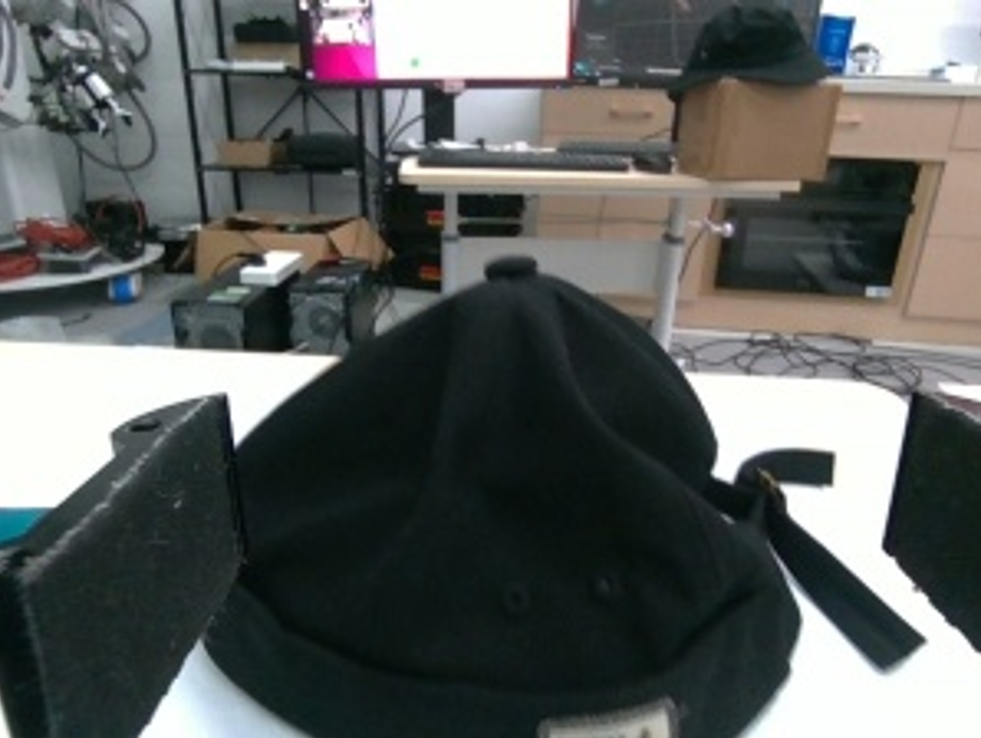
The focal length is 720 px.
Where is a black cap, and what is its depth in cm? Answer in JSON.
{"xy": [505, 614], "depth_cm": 17.5}
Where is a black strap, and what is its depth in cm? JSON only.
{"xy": [752, 502], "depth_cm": 27.3}
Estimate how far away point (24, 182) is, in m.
2.625
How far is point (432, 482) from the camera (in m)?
0.180
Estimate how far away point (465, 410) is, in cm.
18.5
